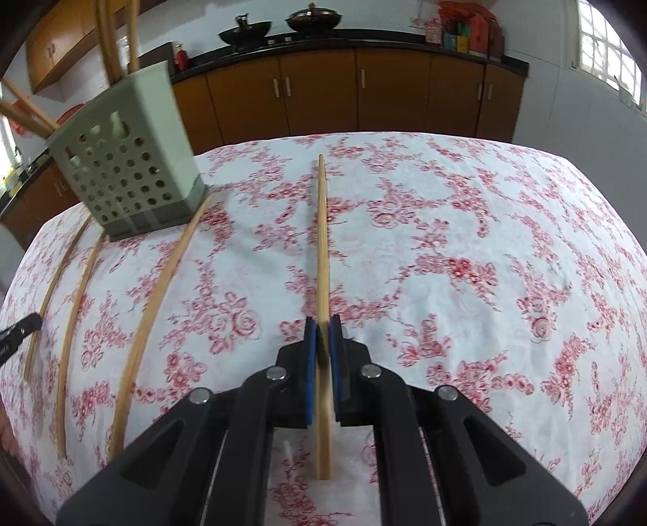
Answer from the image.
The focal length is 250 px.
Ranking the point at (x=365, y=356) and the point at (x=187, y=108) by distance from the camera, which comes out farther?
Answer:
The point at (x=187, y=108).
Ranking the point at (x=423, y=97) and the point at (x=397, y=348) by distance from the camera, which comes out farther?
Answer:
The point at (x=423, y=97).
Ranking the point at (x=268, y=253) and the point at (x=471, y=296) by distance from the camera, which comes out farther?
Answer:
The point at (x=268, y=253).
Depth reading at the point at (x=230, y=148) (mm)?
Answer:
286 mm.
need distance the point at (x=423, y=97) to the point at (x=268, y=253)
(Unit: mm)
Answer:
1416 mm.
